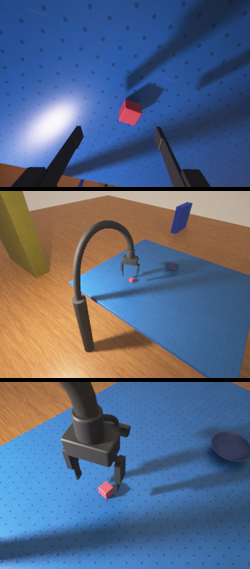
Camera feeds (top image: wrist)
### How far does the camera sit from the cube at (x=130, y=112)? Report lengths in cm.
13.0 cm

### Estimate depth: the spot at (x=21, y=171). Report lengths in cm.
143.1 cm

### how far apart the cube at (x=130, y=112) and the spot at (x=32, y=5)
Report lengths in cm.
17.9 cm

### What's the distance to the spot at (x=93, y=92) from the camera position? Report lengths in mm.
147 mm

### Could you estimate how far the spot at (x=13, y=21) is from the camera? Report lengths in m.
0.106 m

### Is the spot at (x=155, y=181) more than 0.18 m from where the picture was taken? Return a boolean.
True

